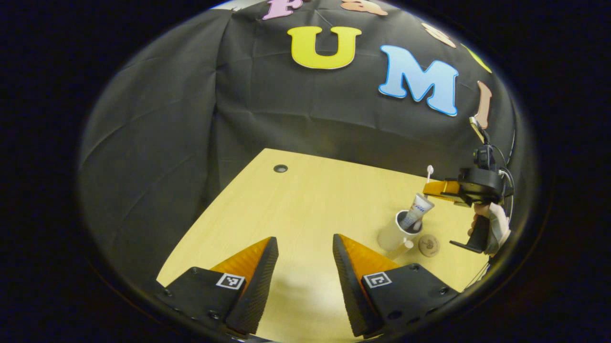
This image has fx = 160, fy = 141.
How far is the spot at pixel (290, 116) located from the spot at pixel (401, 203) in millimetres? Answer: 640
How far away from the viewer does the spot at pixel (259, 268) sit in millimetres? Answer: 86
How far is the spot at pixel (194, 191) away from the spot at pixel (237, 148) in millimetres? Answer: 426
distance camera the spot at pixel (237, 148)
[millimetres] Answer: 860
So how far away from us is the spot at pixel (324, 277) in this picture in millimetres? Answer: 280
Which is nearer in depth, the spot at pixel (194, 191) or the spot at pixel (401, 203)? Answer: spot at pixel (401, 203)
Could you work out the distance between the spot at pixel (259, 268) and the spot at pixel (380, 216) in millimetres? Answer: 463
